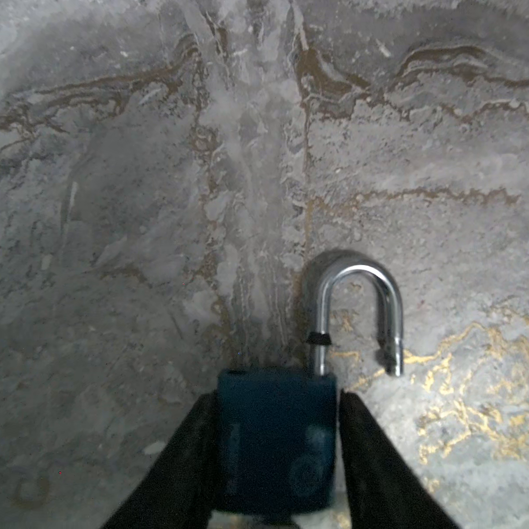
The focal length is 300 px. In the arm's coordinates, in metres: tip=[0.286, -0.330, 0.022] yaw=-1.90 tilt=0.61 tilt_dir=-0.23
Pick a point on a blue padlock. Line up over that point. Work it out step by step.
Blue padlock: at (276, 440)
Where the gripper would land: (277, 418)
Error right in the image ≈ 0.001 m
Error up in the image ≈ -0.002 m
Image right, in the arm's axes = (cos(yaw), sin(yaw)) = (cos(-1.90), sin(-1.90)) = (-0.323, -0.946)
Image up, in the arm's axes = (-sin(yaw), cos(yaw)) = (0.946, -0.323)
Move = error right × image right + error up × image up = 0.001 × (-0.323, -0.946) + (-0.002) × (0.946, -0.323) = (-0.002, 0.000) m
Target = tip + move = (0.286, -0.330) + (-0.002, 0.000) = (0.284, -0.330) m
Length of the move = √((-0.002)² + 0.000²) = 0.002 m
Lined up before the move (within 0.02 m)? 0.002 < 0.02, so yes
